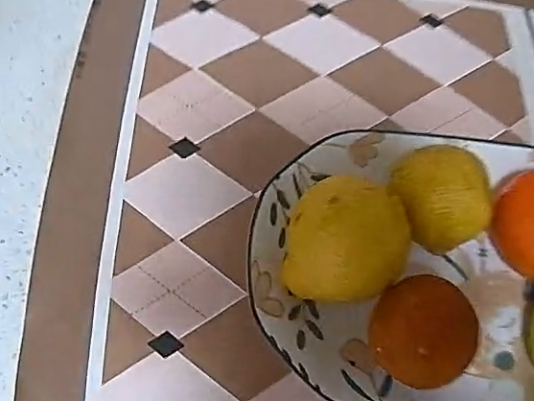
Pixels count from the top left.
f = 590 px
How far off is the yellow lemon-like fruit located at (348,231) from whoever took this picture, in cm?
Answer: Depth: 27 cm.
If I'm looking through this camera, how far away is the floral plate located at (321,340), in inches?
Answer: Roughly 12 in from the viewpoint.
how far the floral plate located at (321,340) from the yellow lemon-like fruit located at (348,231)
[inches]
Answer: Around 3 in.
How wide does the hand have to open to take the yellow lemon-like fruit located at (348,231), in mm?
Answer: Around 59 mm, I'd say.
